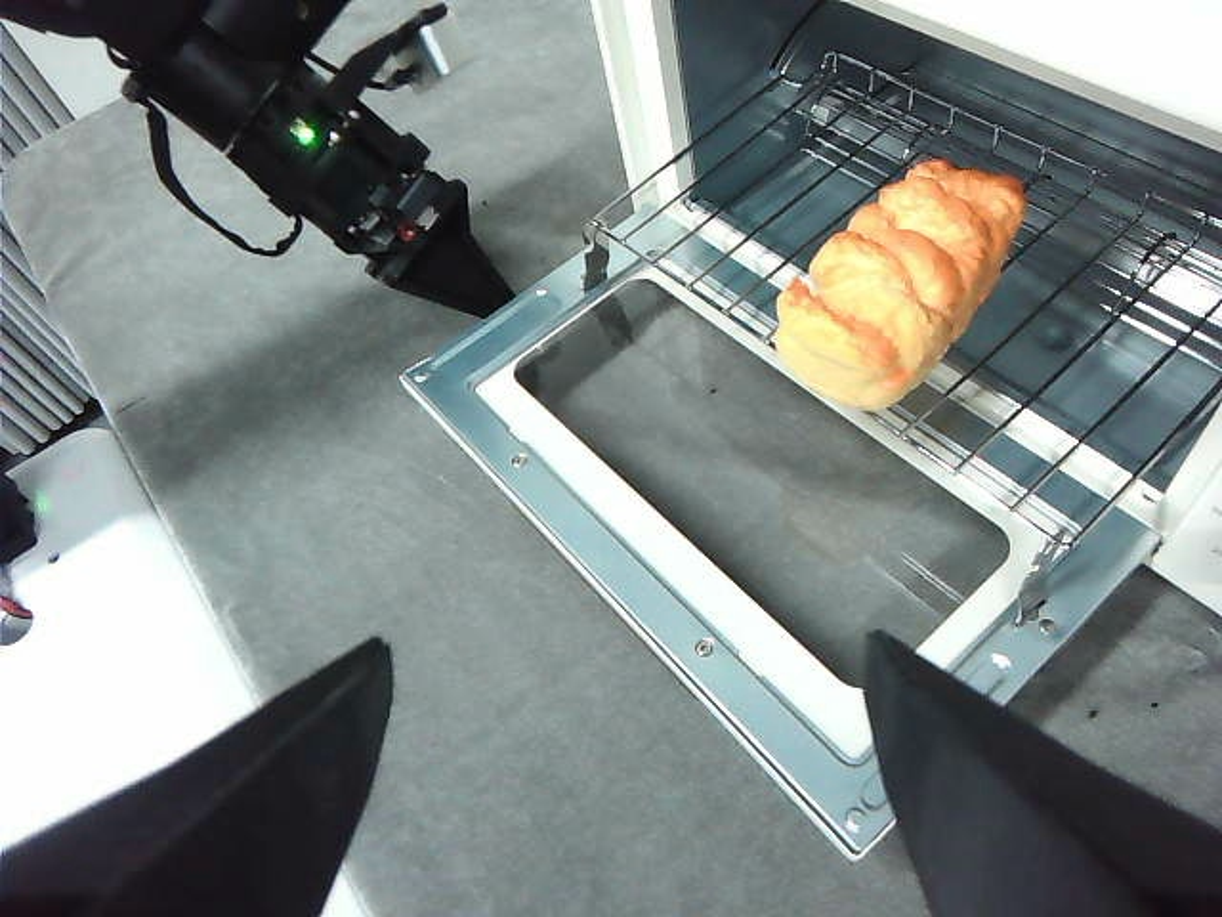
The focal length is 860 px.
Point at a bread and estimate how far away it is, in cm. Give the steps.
Position in the image: (898, 285)
Edges: (805, 387), (999, 174)
Size in pixels = √((999 - 805)² + (387 - 174)²) = 288 px
Actual size ≈ 10.2 cm
Depth = focal length × actual size / size in pixels = 860 × 10.2 / 288 = 30.5 cm
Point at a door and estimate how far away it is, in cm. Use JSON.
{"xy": [631, 554], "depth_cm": 37.2}
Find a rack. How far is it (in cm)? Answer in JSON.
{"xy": [1070, 365], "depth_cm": 38.5}
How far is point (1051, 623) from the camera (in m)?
0.324
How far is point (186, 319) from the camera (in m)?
0.534
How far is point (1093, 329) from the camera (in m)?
0.396
